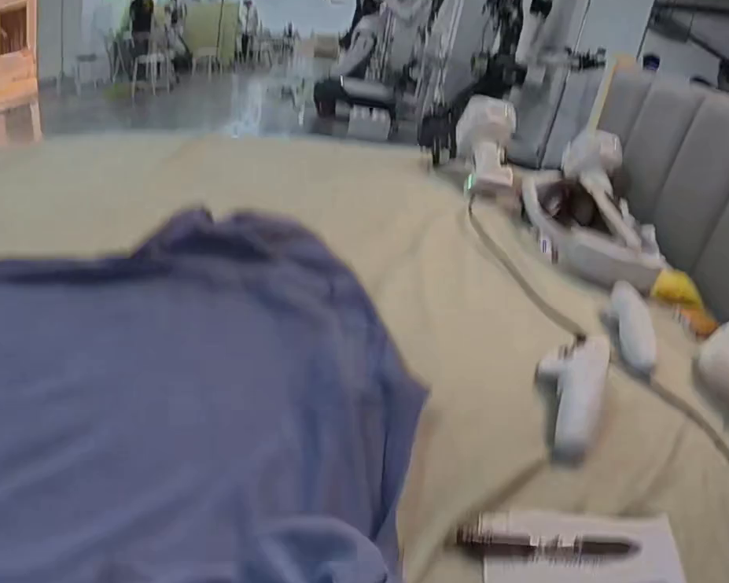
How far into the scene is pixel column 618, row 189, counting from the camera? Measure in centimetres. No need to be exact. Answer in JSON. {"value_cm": 85}
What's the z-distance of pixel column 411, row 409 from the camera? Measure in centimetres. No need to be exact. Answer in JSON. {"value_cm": 29}
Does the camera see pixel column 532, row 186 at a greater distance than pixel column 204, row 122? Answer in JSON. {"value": false}
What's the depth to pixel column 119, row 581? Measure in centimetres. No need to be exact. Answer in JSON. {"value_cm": 17}
